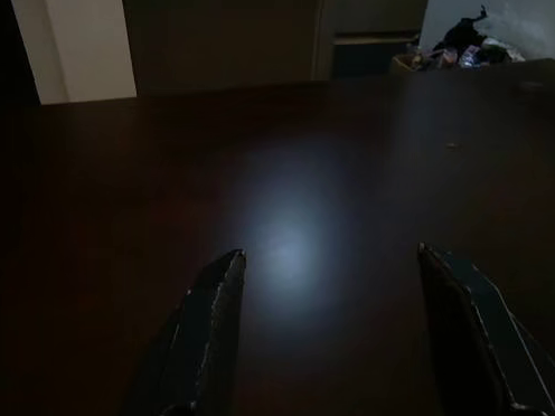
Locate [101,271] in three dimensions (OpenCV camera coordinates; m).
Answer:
(-0.135, 0.048, 0.354)

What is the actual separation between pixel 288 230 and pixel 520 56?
1420 millimetres

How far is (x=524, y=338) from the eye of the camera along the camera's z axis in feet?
0.24

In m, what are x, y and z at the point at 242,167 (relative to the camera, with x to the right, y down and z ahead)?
(-0.038, -0.044, 0.485)

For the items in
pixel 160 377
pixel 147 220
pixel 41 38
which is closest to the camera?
pixel 160 377

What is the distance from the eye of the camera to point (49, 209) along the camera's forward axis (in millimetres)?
415

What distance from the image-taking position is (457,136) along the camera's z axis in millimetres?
576

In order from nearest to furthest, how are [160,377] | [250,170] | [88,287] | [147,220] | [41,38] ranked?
[160,377] < [88,287] < [147,220] < [250,170] < [41,38]

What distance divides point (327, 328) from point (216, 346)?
242 mm

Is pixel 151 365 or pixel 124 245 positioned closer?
pixel 151 365

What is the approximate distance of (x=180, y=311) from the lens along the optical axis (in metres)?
0.09

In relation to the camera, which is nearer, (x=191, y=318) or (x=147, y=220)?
(x=191, y=318)

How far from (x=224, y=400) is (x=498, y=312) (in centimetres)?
5.2

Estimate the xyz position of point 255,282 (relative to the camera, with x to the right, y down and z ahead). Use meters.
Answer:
(-0.017, 0.056, 0.347)

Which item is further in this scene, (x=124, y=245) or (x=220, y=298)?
(x=124, y=245)

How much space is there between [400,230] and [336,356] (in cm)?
15.3

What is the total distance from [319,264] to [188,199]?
14.6 cm

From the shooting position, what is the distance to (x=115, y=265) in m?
0.36

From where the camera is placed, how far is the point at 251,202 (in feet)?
1.42

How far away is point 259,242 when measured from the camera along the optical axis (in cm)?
38.5

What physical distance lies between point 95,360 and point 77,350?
1.6cm

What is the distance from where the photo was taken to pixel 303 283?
346mm

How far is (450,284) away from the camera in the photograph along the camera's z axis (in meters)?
0.09
